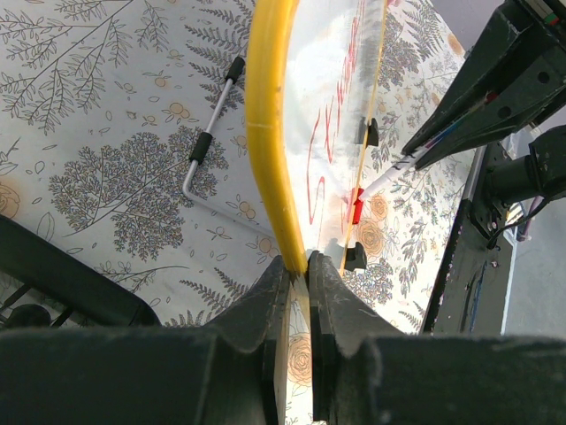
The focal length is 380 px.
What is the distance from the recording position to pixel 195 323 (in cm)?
26.9

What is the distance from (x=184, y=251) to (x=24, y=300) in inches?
3.83

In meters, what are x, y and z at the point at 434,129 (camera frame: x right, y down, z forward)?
(0.113, -0.061, 0.274)

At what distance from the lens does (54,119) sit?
0.261 m

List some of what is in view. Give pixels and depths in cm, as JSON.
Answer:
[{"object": "metal handle", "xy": [207, 141], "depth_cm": 31.4}]

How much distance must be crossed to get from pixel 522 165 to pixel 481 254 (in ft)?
0.474

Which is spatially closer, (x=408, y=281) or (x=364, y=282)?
(x=364, y=282)

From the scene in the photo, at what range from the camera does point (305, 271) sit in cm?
12.2

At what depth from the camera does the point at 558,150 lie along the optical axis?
46.7 centimetres

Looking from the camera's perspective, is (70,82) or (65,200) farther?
(70,82)

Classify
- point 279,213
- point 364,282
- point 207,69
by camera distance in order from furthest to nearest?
point 364,282 > point 207,69 > point 279,213

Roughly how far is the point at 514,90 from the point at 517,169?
1.173 feet

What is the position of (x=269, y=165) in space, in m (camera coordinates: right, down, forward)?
(-0.003, -0.010, 0.081)

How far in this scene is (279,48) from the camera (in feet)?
0.234

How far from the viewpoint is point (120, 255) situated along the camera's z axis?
0.258m

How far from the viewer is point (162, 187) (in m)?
0.288

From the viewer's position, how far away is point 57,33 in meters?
0.279

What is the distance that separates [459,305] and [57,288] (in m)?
0.415
